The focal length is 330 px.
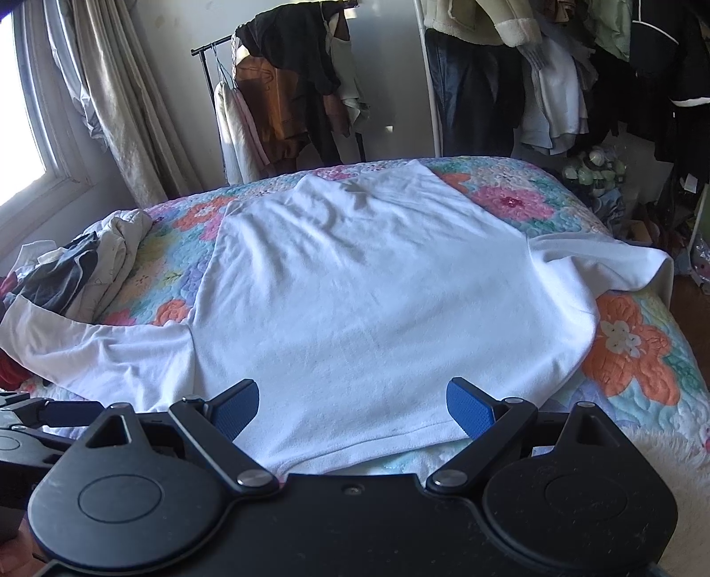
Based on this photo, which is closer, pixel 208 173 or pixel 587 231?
pixel 587 231

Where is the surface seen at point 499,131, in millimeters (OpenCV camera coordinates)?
(505, -604, 928)

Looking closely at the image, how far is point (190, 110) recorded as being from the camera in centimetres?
126.7

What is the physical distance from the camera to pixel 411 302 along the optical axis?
1.234ft

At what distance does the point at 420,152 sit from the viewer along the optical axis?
1.30 m

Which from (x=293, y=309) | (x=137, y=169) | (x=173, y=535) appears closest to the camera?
(x=173, y=535)

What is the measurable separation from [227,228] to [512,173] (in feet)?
2.08

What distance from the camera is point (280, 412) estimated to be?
0.30 metres

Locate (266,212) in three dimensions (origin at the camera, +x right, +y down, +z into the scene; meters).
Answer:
(-0.176, -0.202, 0.661)

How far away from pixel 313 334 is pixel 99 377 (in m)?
0.33

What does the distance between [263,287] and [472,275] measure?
283 millimetres

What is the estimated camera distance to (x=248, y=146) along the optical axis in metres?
1.02

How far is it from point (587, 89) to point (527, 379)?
116.0cm

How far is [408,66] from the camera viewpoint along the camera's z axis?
1.05 metres

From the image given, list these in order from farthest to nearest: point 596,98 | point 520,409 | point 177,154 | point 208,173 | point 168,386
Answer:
point 208,173
point 177,154
point 596,98
point 168,386
point 520,409

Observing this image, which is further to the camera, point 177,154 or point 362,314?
point 177,154

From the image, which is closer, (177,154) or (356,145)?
(356,145)

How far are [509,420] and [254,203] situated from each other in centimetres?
74.1

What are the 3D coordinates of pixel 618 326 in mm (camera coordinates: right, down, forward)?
(307, 19, 290)

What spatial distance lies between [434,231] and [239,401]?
0.44m

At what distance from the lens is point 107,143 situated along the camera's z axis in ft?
3.41

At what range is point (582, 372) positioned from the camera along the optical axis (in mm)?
264

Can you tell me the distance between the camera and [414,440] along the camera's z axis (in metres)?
0.26
